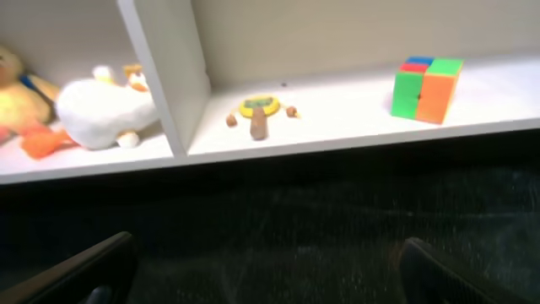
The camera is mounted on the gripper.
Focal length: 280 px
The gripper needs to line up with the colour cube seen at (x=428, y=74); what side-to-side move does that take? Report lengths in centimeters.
14.5cm right.
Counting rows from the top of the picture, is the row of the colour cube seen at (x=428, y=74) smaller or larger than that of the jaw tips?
The row number is smaller for the colour cube seen at (x=428, y=74).
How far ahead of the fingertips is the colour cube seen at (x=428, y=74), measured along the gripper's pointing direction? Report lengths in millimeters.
The colour cube seen at (x=428, y=74) is 191mm ahead.
